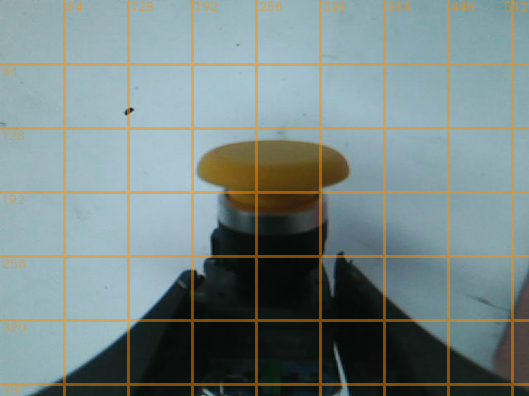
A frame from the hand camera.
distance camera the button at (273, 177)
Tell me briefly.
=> Roughly 91 millimetres.
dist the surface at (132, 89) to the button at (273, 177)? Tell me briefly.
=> My estimate is 182 millimetres.
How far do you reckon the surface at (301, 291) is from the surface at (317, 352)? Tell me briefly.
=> The distance is about 15 millimetres.
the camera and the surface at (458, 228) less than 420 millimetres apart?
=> yes
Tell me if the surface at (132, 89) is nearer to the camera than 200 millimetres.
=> no
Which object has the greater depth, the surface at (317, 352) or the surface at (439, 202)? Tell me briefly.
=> It's the surface at (439, 202).
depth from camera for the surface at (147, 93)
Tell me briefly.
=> Roughly 244 millimetres from the viewpoint.
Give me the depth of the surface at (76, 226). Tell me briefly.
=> The surface at (76, 226) sits about 254 millimetres away.
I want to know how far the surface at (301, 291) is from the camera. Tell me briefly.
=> Its depth is about 103 millimetres.
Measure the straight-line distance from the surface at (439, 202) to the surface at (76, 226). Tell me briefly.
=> It's about 219 millimetres.
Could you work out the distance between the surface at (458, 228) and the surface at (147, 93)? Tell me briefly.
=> Estimated: 198 millimetres.
